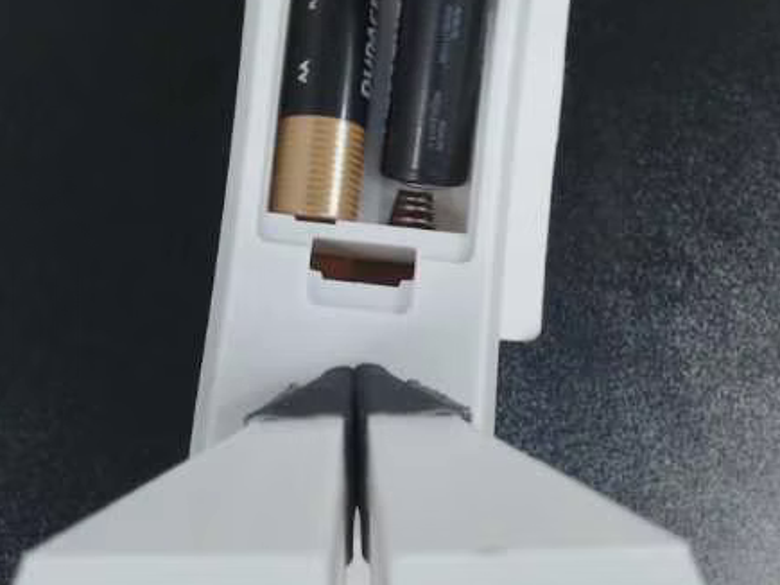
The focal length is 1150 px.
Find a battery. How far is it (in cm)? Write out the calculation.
Pixel: (332, 26)
Endpoints: (286, 62), (373, 71)
Apparent span = √((373 − 286)² + (71 − 62)²) = 87 px
Real span ≈ 1.4 cm
Distance = focal length × real span ÷ apparent span = 1150 × 1.4 ÷ 87 = 18.5 cm
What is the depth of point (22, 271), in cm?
19.0
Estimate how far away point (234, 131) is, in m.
0.17
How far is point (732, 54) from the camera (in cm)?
19.6
